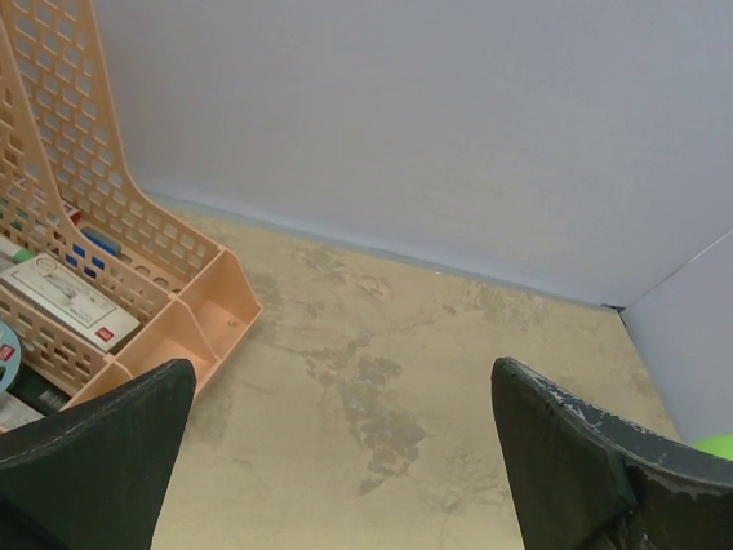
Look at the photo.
For the spot at (608, 448) versus the spot at (451, 377), closer to the camera is the spot at (608, 448).
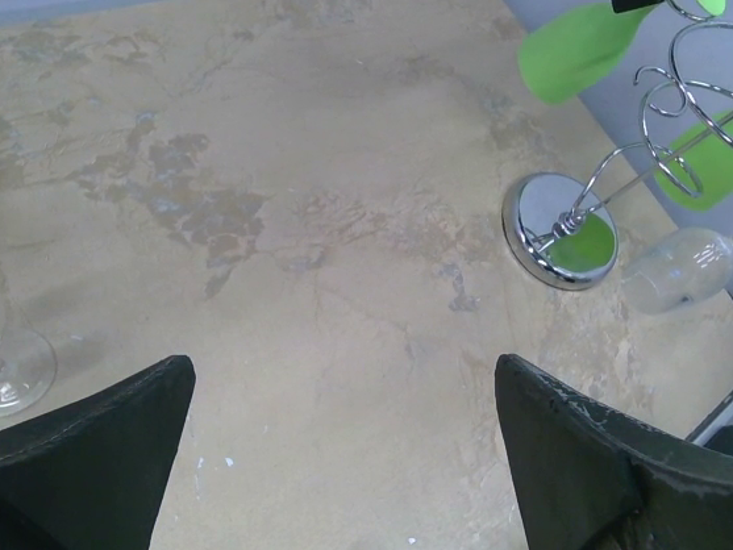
For the spot at (375, 476) versus the spot at (100, 469), closer to the camera is the spot at (100, 469).
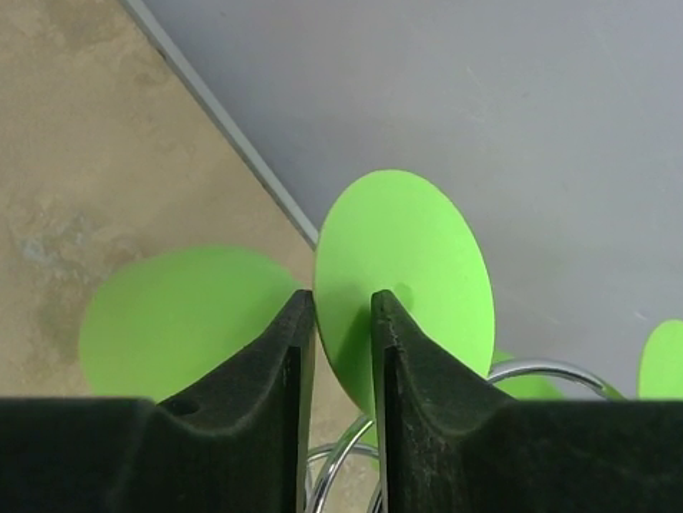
For the spot at (639, 466) versus the spot at (604, 30), closer to the camera is the spot at (639, 466).
